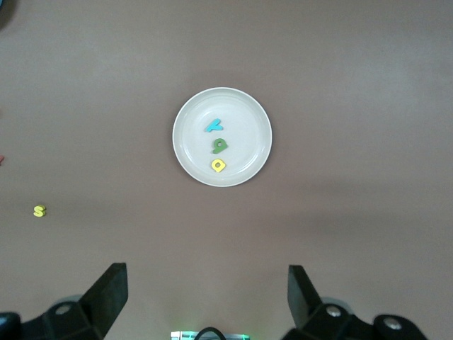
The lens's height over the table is 572 millimetres.
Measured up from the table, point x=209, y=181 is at 18 millimetres.
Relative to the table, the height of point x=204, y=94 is 20 millimetres.
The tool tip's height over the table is 425 millimetres.
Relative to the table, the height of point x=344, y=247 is 0 millimetres.
